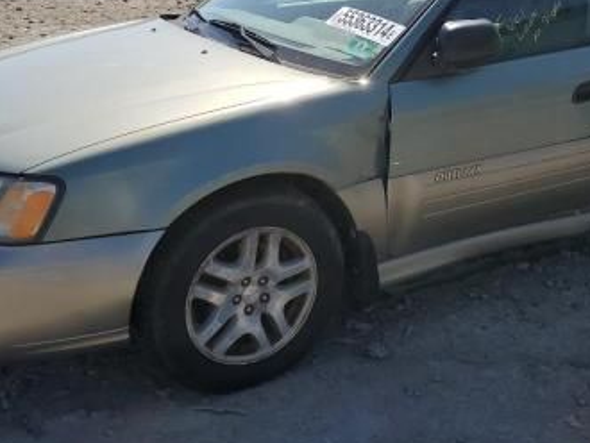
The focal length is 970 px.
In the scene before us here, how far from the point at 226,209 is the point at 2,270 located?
711 millimetres

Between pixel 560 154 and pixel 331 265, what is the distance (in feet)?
3.75

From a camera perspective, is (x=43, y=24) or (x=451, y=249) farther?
(x=43, y=24)

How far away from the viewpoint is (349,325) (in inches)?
155

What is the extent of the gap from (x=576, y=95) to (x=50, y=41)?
2.29 meters

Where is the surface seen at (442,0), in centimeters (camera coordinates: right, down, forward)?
(57, -85, 364)

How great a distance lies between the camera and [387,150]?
3.51 m

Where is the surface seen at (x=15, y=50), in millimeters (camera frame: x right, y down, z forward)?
(-1203, -739, 4224)

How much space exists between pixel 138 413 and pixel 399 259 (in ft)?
3.59

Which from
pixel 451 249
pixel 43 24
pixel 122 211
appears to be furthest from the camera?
pixel 43 24

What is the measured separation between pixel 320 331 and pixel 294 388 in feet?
0.76

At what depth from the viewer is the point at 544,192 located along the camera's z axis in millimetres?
3941

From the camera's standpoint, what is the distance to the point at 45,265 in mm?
3017

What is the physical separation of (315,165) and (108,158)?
2.33 ft

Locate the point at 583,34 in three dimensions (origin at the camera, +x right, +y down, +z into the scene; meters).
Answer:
(1.22, -0.79, 3.98)

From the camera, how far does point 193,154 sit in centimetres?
314

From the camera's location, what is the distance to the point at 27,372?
361 centimetres

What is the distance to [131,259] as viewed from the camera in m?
3.09

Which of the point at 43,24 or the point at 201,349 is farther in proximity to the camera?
the point at 43,24

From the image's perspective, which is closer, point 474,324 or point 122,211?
point 122,211

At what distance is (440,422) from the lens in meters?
3.27

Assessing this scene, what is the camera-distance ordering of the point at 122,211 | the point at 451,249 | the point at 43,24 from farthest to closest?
the point at 43,24, the point at 451,249, the point at 122,211

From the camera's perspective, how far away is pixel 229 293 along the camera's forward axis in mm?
3331
